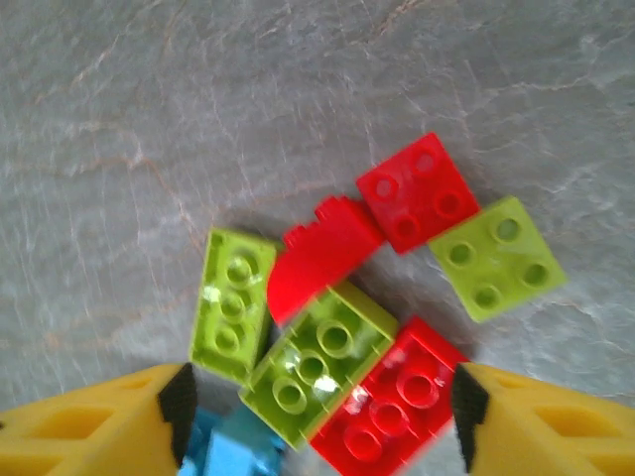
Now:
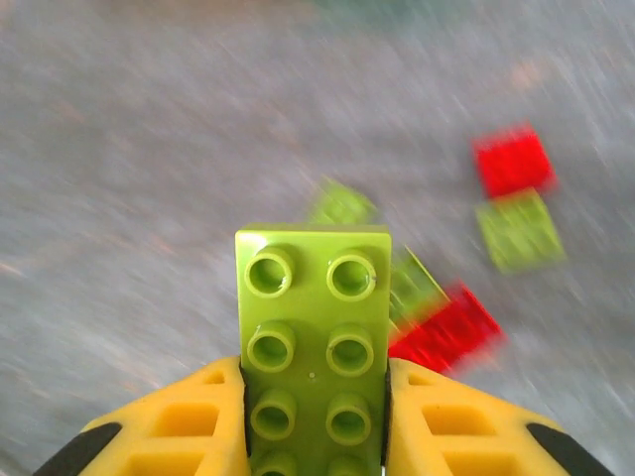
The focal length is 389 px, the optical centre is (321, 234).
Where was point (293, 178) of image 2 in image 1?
[173, 222]
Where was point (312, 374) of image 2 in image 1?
moved
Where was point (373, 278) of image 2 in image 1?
moved
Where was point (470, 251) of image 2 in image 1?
[435, 282]
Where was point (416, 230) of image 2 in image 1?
hidden
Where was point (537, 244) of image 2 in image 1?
[528, 277]
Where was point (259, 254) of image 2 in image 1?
moved
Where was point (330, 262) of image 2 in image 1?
moved
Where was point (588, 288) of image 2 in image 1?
[613, 305]
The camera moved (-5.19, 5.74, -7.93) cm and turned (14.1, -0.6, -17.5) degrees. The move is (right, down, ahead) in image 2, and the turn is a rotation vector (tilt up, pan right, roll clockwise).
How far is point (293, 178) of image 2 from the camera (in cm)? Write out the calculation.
Same point in image 1: (173, 222)
Lens distortion: small
Without the rotation = (173, 222) rotated by (-14.1, 0.6, 17.5) degrees = (172, 273)
Parallax in x = 172 - 293 = -121 px
Pixels from centre = 172 - 321 = -149 px
Depth = (focal length * move right - pixels from centre * move ahead) / parallax = (389 * (-5.19) - (-149) * (-7.93)) / (-121) = (-2018.91 - 1181.57) / (-121) = -3200.48 / (-121) = 26.5 cm
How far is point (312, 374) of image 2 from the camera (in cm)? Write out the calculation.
Same point in image 1: it moved, so can't triangulate
Depth by eye ~ 8.1 cm
